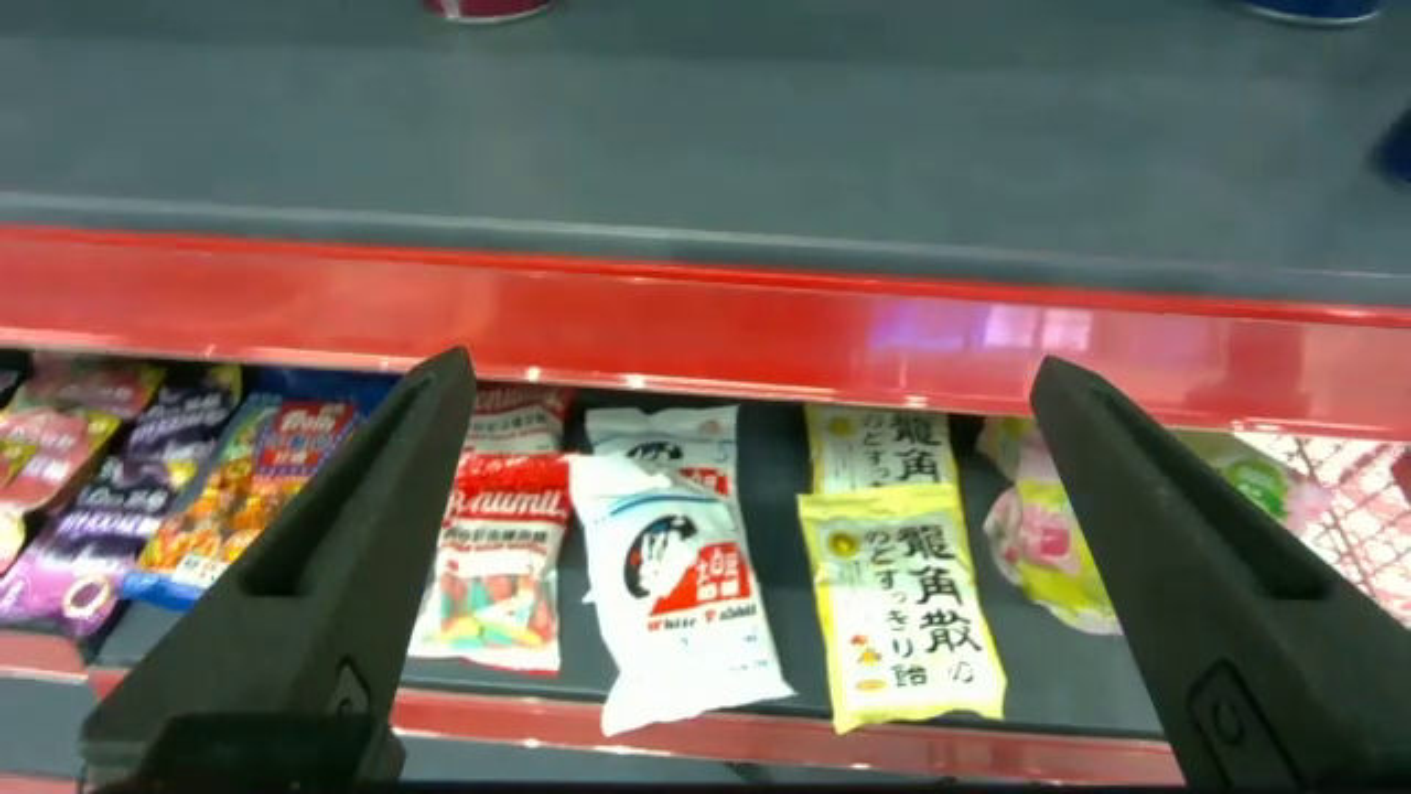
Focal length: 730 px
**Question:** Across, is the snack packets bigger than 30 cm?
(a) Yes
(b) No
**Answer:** b

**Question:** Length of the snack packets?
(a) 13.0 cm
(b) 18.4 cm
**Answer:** b

